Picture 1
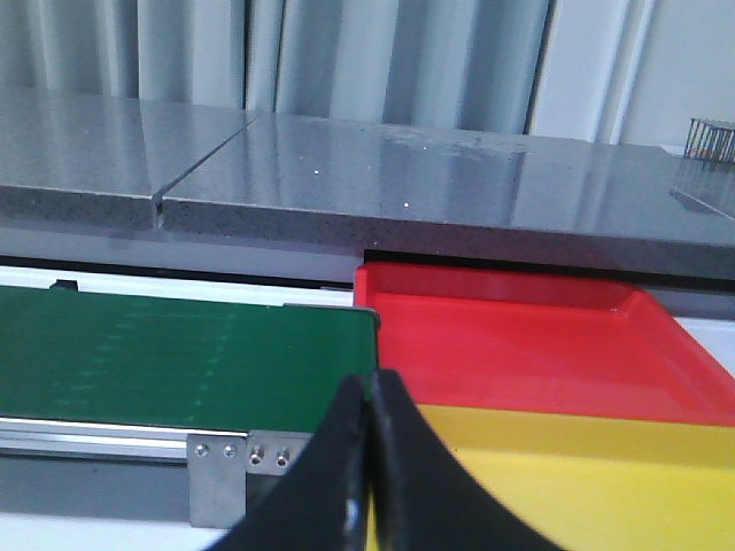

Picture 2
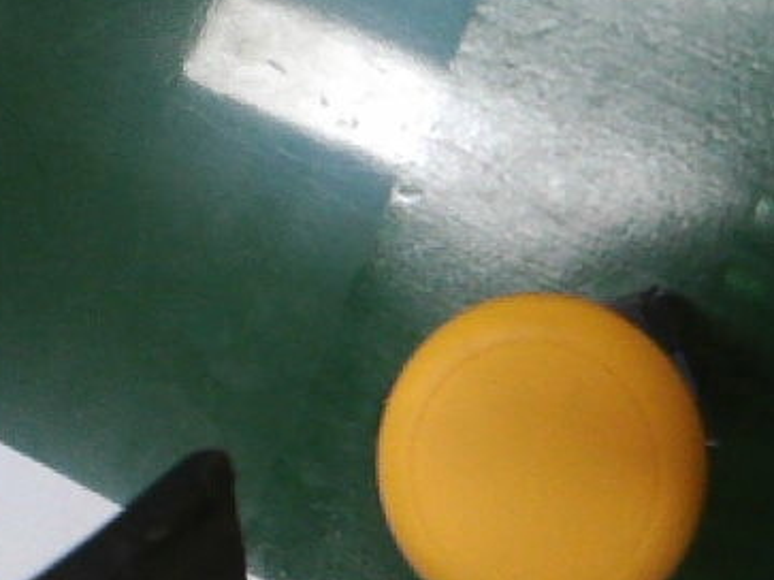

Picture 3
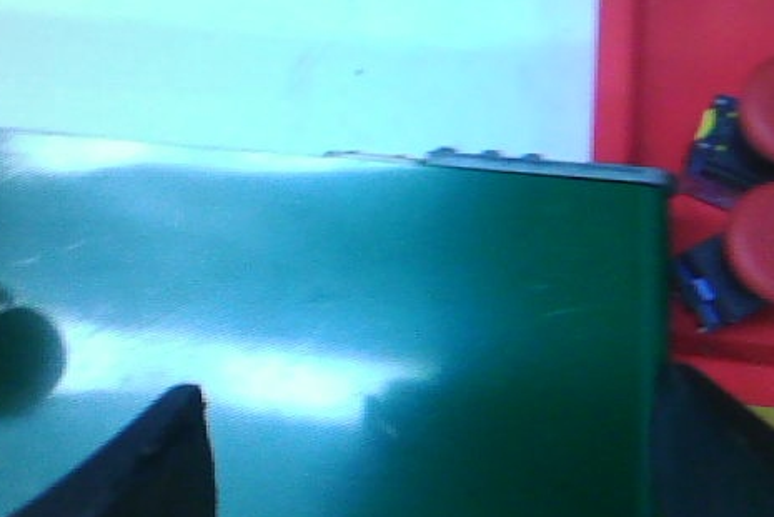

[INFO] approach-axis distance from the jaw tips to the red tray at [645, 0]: 25.9 centimetres
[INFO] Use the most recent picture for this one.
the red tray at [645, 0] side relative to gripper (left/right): right
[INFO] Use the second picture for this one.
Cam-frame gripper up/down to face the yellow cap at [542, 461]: up
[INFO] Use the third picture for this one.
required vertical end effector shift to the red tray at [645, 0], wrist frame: up 3.3 centimetres
